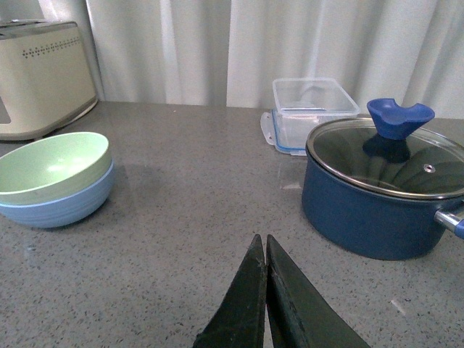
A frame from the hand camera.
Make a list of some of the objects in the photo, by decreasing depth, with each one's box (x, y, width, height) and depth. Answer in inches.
- white curtain: [19, 0, 445, 118], 24.3 in
- beige toaster: [0, 21, 97, 119], 20.2 in
- light green bowl: [0, 132, 112, 73], 14.9 in
- light blue bowl: [0, 161, 115, 67], 11.9 in

